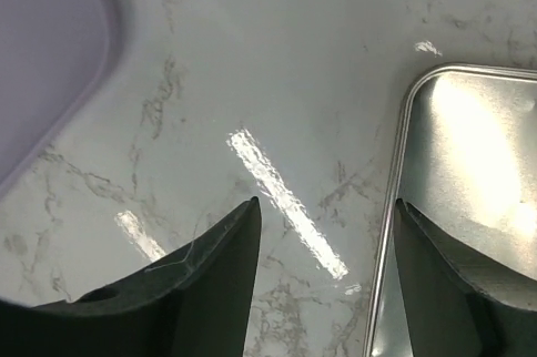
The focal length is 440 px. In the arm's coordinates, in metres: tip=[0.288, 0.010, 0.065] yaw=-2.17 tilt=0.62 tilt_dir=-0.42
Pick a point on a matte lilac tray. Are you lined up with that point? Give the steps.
Matte lilac tray: pixel (48, 17)
Spot straight below the gripper: (340, 167)
Gap right in the picture ≈ -0.130 m
Gap up in the picture ≈ 0.068 m
Picture right, in the arm's axes = (cos(yaw), sin(yaw)) = (cos(-2.17), sin(-2.17)) = (-0.564, -0.826)
Picture up, in the arm's axes = (-sin(yaw), cos(yaw)) = (0.826, -0.564)
Move = gap right * picture right + gap up * picture up = -0.130 * (-0.564, -0.826) + 0.068 * (0.826, -0.564) = (0.129, 0.069) m
Goal = tip + move = (0.288, 0.010) + (0.129, 0.069) = (0.417, 0.079) m
Length of the move = sqrt(0.129^2 + 0.069^2) = 0.146 m
Lined up (within 0.02 m)? 0.146 >= 0.02, so no
